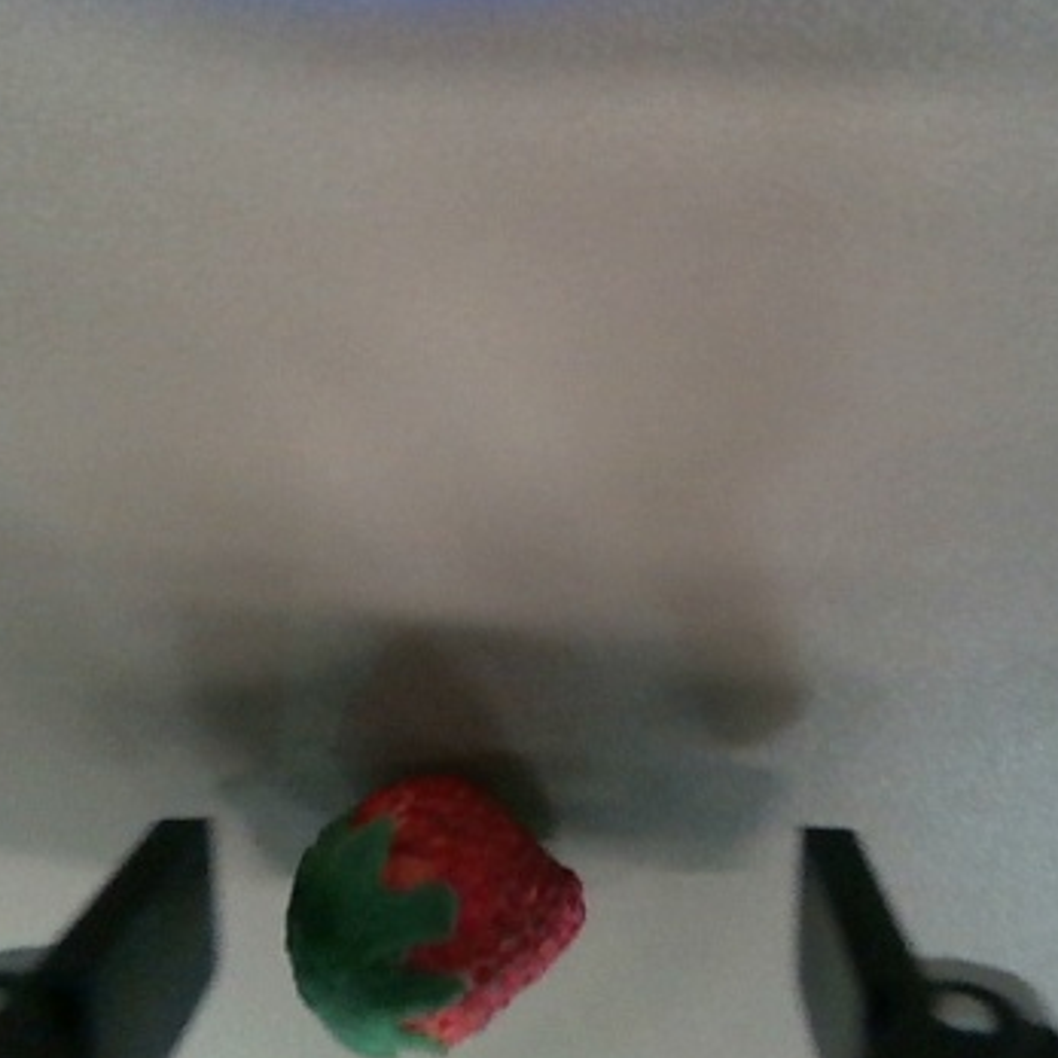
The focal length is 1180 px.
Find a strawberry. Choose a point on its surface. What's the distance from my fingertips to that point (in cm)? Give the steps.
Where the fingertips would meet: at (515, 867), depth ≈ 16.4 cm
Strawberry: at (434, 907), depth ≈ 13.3 cm
Forward = object depth − fingertip depth = 13.3 − 16.4 = -3.1 cm
Right of the fingertips ≈ -0.7 cm
Down from the fingertips ≈ -0.7 cm
Total distance = √(forward² + right² + down²) = √((-3.1)² + (-0.7)² + (-0.7)²) = 3.3 cm
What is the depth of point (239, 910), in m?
0.169
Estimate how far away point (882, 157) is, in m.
0.108
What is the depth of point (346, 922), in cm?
13.4
